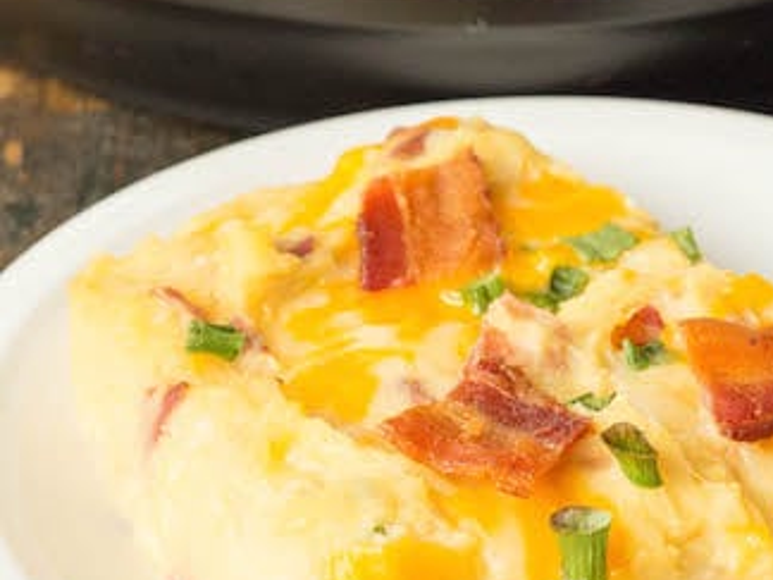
the bacon piece located at (490, 426) width, estimated (millimeters) = 25
